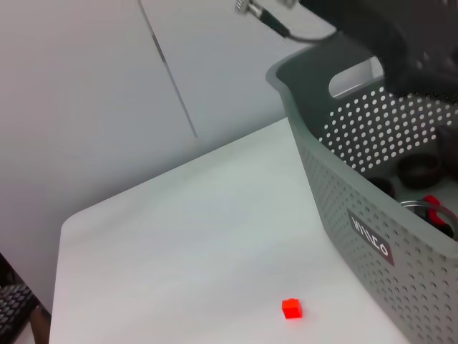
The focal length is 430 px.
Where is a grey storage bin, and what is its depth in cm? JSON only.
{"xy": [403, 259], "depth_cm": 27.7}
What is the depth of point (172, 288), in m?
0.500
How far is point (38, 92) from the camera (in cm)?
66.8
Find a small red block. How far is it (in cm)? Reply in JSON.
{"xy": [291, 307], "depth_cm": 40.2}
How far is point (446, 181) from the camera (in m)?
0.478
